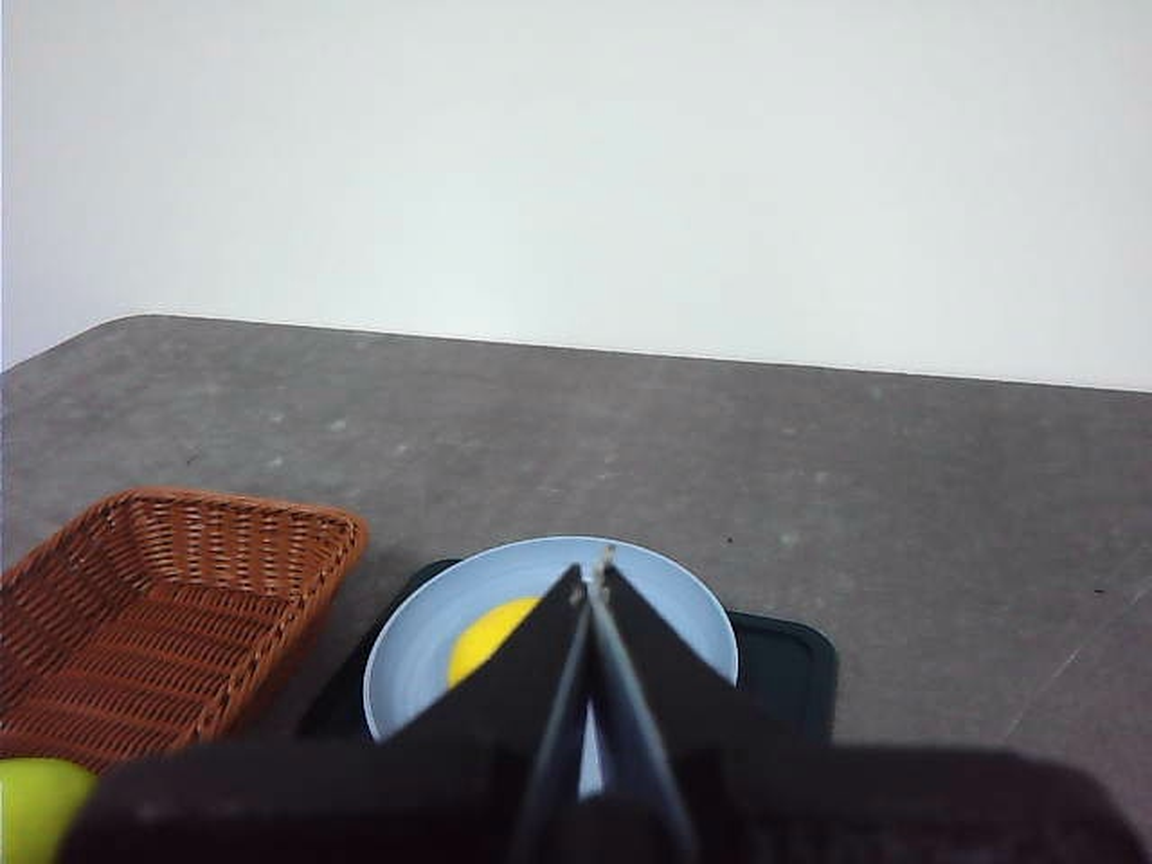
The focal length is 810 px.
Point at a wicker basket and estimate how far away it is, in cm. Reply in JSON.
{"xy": [170, 603], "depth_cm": 52.1}
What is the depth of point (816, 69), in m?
0.664
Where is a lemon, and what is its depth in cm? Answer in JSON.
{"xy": [486, 625], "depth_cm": 41.8}
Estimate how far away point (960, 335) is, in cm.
73.9
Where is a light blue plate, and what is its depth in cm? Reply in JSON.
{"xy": [405, 675], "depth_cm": 44.5}
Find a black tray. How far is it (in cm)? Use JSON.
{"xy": [785, 657], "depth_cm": 46.2}
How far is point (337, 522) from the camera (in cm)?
49.8
